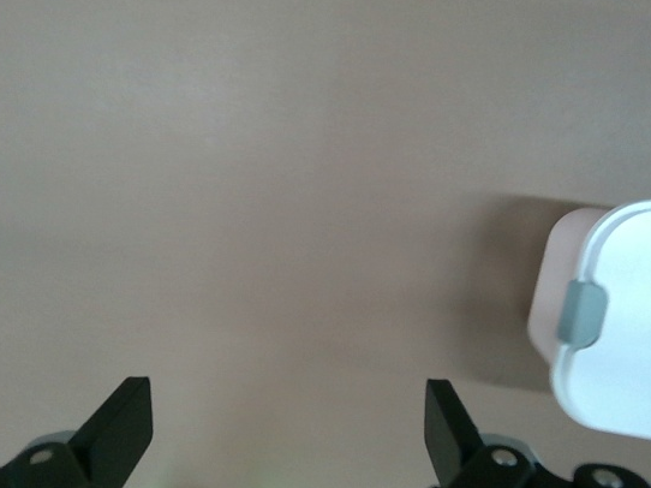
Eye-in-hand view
Query: distance from fingertips to the lid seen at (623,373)? Measure in centimeters.
Result: 44.2 cm
